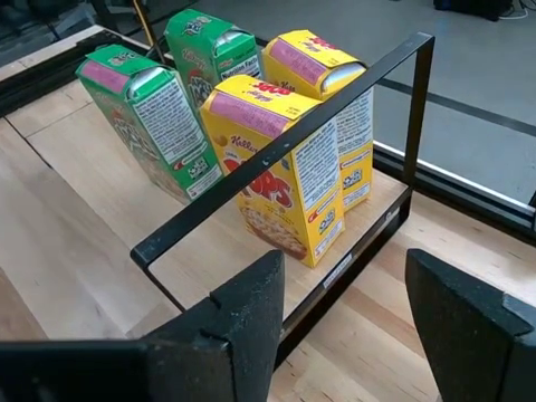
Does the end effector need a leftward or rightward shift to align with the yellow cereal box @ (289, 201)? left
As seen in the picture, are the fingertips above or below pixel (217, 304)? above
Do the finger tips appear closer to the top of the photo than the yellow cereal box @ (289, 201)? nope
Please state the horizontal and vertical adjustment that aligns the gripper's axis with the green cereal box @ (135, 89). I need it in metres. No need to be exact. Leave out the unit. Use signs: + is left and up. [+0.13, +0.04]
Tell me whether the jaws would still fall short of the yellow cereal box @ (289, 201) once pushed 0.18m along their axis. nope
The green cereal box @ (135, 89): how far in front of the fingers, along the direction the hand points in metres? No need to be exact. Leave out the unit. 0.15
